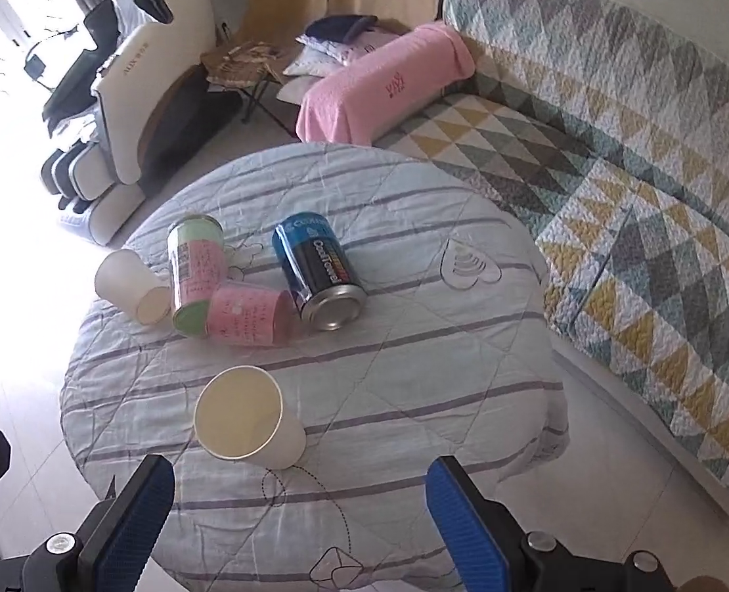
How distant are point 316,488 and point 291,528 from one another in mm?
41

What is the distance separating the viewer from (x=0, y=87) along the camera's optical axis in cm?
148.7

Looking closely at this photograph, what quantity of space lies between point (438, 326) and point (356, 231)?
0.149 metres

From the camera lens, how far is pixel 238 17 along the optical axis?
76.29 inches

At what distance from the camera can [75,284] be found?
60.93 inches

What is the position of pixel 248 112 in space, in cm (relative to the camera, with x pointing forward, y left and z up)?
(192.8, 56.5, 99.1)

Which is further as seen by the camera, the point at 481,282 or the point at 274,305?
the point at 481,282

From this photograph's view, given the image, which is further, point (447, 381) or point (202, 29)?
point (202, 29)

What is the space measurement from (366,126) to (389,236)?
659 mm

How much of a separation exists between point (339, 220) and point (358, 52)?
3.526 ft

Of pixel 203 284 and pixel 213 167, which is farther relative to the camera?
pixel 213 167

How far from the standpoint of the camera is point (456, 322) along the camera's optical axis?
37.7 cm

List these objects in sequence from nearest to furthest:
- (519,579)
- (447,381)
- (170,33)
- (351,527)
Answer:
1. (519,579)
2. (351,527)
3. (447,381)
4. (170,33)

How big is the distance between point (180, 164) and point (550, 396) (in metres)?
1.954

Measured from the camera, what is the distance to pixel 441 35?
1054mm

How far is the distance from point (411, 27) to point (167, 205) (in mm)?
1237

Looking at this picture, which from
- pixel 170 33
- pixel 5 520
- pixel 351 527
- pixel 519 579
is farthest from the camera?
pixel 170 33

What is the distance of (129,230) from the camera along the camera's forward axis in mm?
1639

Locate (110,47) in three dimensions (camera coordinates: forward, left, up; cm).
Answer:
(161.0, 129.4, 146.3)

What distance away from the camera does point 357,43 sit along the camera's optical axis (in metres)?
1.242

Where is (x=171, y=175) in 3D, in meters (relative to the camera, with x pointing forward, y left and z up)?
(1.776, 0.914, 0.627)

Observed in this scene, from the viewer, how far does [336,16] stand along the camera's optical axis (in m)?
1.295

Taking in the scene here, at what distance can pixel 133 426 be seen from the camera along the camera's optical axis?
359mm
